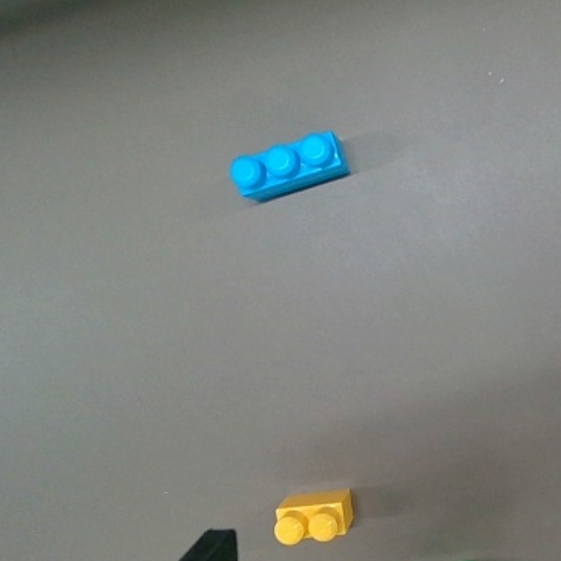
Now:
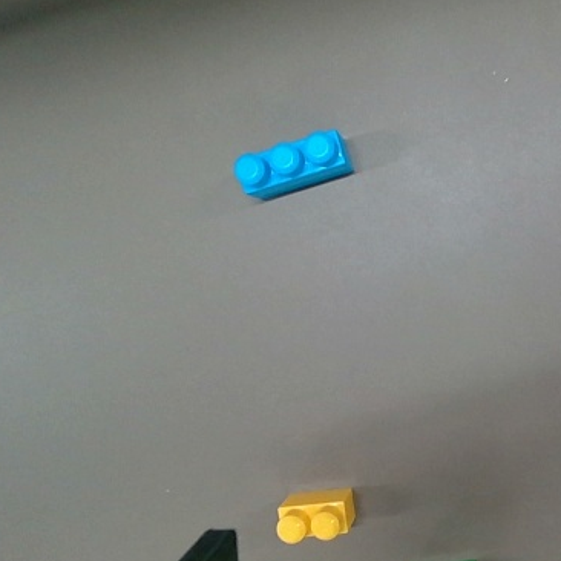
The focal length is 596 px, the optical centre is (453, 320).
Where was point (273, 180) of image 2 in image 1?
[269, 181]
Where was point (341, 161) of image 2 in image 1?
[336, 163]
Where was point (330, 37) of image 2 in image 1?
[325, 39]
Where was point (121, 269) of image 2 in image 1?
[118, 271]
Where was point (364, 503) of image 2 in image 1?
[362, 504]
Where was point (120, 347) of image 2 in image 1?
[117, 349]
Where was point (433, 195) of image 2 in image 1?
[429, 196]
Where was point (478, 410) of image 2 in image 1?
[476, 410]
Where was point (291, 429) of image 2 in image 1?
[289, 431]
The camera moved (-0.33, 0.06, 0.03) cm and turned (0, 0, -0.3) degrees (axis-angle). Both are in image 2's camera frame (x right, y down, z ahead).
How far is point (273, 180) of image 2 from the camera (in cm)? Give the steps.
Same point in image 1: (269, 181)
Lens distortion: small
Without the rotation = (269, 181) rotated by (0, 0, 0.3) degrees = (270, 180)
Shift in x = 270 - 273 = -3 px, too small to triangulate
Depth ≈ 52.5 cm
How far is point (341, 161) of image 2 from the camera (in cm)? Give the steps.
Same point in image 1: (336, 163)
Lens distortion: small
Without the rotation = (336, 163) rotated by (0, 0, 0.3) degrees = (337, 162)
Shift in x = 337 - 341 = -4 px, too small to triangulate
Depth ≈ 52.7 cm
